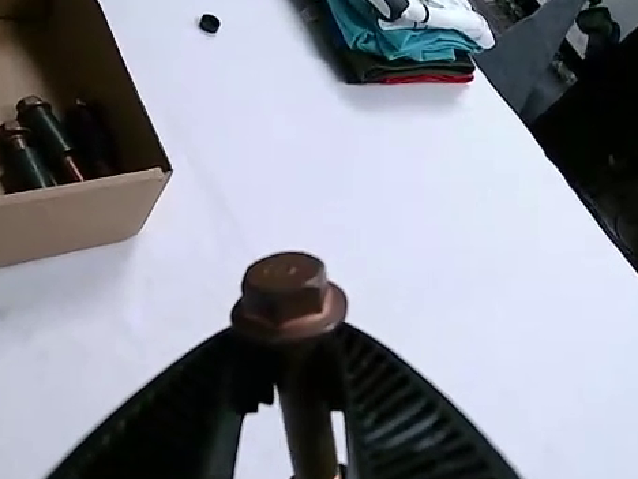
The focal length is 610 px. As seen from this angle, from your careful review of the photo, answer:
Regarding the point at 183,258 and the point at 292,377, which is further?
the point at 183,258

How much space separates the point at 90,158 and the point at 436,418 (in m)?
0.322

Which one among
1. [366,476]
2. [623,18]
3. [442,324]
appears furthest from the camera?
[623,18]

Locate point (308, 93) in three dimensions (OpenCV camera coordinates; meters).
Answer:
(-0.009, -0.125, 0.525)

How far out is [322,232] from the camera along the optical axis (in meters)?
0.446

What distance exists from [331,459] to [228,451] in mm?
43

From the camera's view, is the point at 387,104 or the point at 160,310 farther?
the point at 387,104

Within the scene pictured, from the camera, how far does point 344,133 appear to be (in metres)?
0.518

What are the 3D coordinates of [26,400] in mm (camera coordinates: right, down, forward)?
(-141, 78, 301)

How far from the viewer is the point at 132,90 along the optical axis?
13.96 inches

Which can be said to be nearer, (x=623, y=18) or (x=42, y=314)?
(x=42, y=314)

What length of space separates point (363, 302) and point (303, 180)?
0.345 feet

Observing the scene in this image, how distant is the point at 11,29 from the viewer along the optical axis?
406 mm

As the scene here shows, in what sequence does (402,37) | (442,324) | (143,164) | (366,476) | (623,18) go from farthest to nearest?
1. (623,18)
2. (402,37)
3. (442,324)
4. (143,164)
5. (366,476)

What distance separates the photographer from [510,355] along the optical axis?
46.8 cm

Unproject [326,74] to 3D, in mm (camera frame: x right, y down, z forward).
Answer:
(7, -148, 552)

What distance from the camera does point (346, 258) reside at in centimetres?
44.4

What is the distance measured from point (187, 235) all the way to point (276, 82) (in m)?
0.182

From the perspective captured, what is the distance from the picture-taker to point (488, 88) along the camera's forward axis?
67.8 centimetres

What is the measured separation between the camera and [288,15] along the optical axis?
1.875ft

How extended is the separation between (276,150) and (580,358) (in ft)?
0.975

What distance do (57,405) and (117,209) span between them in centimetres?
10.3

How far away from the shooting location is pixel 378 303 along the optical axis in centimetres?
43.5
